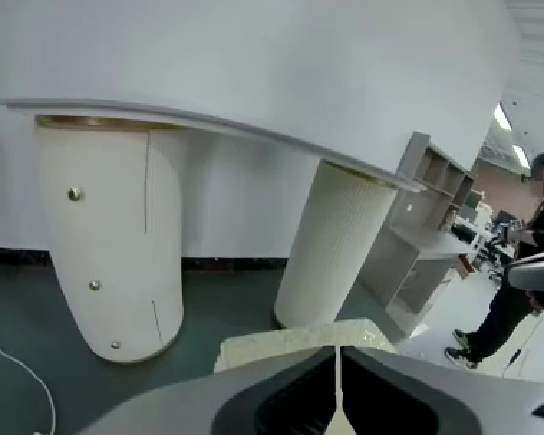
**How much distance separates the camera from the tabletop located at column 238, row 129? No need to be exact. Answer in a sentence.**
Seen from the camera, the tabletop located at column 238, row 129 lies at a depth of 388 millimeters.

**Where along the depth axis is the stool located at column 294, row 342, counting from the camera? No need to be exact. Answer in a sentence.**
From where the picture was taken, the stool located at column 294, row 342 is about 370 millimeters away.

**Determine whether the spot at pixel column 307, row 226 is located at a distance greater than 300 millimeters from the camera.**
yes

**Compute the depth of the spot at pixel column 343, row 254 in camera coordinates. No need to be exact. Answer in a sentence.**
From the lens, the spot at pixel column 343, row 254 is about 663 millimeters away.

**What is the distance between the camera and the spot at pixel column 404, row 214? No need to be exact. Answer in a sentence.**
The distance between the camera and the spot at pixel column 404, row 214 comes out to 1304 millimeters.

